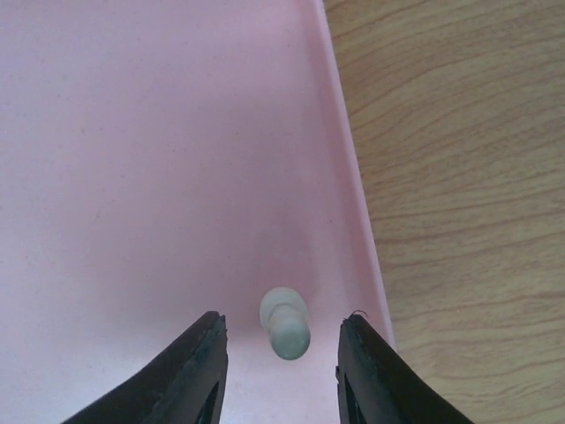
Operator: Distance from camera to pixel (55, 19): does it exceed 0.04 meters? Return a boolean.
Robot: true
Operator: Camera-to-pixel (283, 253) range? Answer in m. Number only.
Robot: 0.116
Operator: Give the 3D distance separating pixel (526, 184) and pixel (357, 179). Answer in m. Number only.
Robot: 0.066
Operator: For this image, is pixel (252, 272) less than 0.2 meters away from the camera? Return a boolean.
Robot: true
Operator: depth of pixel (324, 83)
Answer in m. Number only.
Robot: 0.113
